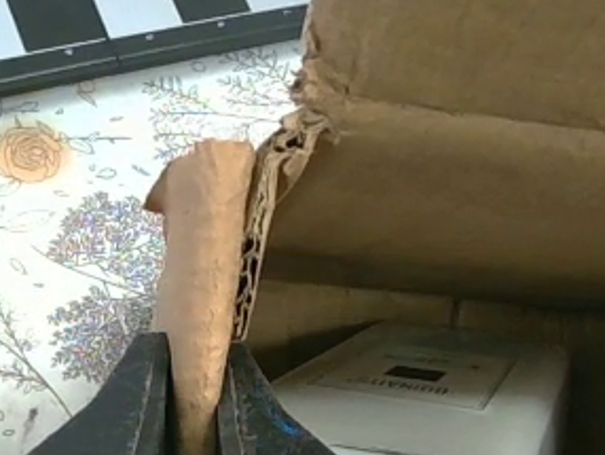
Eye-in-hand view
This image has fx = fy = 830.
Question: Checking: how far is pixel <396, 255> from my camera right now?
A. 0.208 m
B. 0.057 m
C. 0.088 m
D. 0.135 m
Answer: A

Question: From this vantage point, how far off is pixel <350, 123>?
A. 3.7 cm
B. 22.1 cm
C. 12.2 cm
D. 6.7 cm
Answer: C

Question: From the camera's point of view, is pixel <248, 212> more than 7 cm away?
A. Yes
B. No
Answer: A

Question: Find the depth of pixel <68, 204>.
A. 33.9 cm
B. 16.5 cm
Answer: A

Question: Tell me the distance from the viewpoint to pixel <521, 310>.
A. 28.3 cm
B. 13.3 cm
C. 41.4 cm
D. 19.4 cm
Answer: A

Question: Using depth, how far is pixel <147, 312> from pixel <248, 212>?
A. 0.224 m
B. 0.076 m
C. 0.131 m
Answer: A

